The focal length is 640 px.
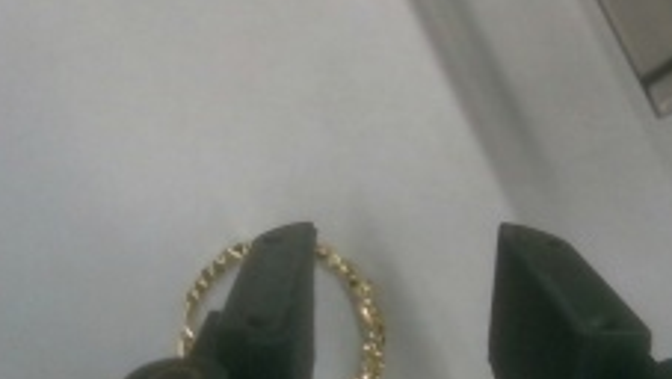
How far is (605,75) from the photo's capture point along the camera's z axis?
15.4cm

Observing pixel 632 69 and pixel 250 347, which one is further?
pixel 632 69

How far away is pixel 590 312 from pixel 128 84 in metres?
0.108

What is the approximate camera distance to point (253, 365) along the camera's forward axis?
71 mm

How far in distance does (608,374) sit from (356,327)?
2.88 inches

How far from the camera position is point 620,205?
14.8cm

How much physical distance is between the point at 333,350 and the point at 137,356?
1.59 inches

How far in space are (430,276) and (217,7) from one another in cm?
7.6

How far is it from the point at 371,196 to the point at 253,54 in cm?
4.1

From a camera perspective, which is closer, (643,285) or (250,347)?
(250,347)

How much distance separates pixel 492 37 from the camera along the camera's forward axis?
15.3cm

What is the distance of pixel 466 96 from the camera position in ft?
0.489

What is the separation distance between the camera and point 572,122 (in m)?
0.151

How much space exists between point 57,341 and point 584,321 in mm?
104

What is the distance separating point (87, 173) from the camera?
0.447 ft

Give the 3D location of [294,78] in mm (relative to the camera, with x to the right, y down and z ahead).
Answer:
(-9, -24, 145)

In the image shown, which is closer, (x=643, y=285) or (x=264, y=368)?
(x=264, y=368)

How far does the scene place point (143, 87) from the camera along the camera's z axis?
0.464 feet

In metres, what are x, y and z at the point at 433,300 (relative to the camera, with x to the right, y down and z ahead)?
(0.021, 0.024, 0.139)

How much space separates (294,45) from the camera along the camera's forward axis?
0.482 feet

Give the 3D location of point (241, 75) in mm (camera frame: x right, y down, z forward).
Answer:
(-21, -25, 144)
